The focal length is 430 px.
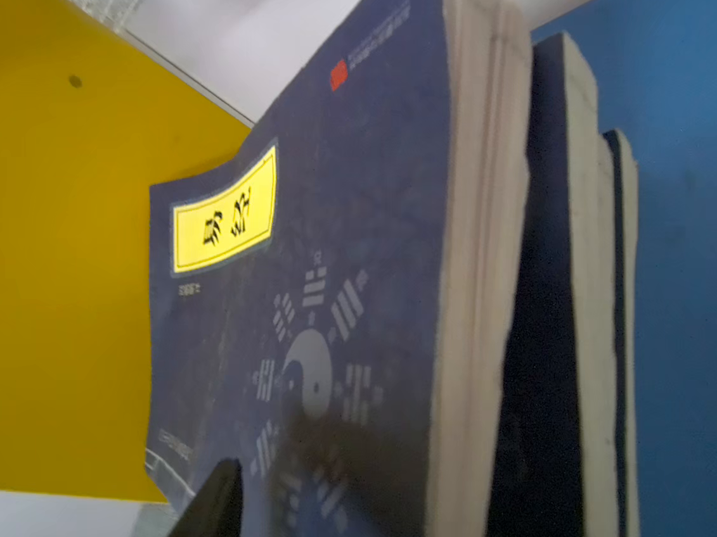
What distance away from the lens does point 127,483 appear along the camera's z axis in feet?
0.625

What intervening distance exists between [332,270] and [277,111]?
0.229ft

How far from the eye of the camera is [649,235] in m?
0.124

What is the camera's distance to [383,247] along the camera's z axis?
8.7cm

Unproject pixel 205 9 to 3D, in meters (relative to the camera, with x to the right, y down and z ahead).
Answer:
(-0.167, -0.264, 0.435)

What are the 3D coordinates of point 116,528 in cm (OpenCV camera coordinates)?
(-32.1, 32.0, 55.8)

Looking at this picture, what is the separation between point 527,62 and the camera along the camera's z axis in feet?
0.279

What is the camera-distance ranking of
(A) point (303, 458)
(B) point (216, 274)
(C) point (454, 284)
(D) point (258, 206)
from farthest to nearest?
(B) point (216, 274)
(D) point (258, 206)
(A) point (303, 458)
(C) point (454, 284)

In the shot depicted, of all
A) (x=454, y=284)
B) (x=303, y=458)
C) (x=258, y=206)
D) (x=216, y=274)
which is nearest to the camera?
(x=454, y=284)

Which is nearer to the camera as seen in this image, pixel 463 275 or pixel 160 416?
pixel 463 275

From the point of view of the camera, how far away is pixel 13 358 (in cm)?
16.4

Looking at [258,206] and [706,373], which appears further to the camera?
[258,206]

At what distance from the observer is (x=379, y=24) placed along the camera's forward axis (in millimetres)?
93

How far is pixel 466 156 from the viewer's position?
76 millimetres

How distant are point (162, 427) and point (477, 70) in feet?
0.605

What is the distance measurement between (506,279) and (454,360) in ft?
0.055

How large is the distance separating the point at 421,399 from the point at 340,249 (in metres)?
0.040

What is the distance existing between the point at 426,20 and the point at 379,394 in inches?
2.67

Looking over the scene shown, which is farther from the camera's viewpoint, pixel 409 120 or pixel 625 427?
pixel 625 427

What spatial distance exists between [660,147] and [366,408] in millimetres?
114

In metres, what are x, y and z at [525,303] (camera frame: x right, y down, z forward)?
(0.036, 0.007, 0.098)

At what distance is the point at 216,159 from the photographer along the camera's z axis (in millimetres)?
243

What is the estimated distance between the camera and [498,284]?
0.076 metres
